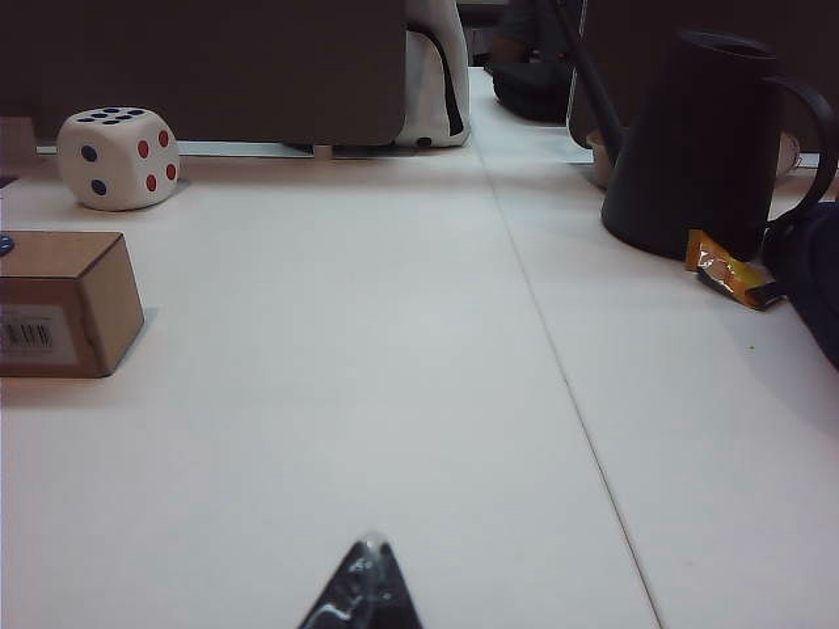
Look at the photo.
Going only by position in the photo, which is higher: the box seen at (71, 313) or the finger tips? The box seen at (71, 313).
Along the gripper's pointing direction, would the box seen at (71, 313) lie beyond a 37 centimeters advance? No.
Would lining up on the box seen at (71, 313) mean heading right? No.
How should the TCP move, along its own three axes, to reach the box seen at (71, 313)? Left by 19.5 centimeters / down by 9.5 centimeters / forward by 22.0 centimeters.
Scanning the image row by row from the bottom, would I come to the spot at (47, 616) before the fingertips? Yes.
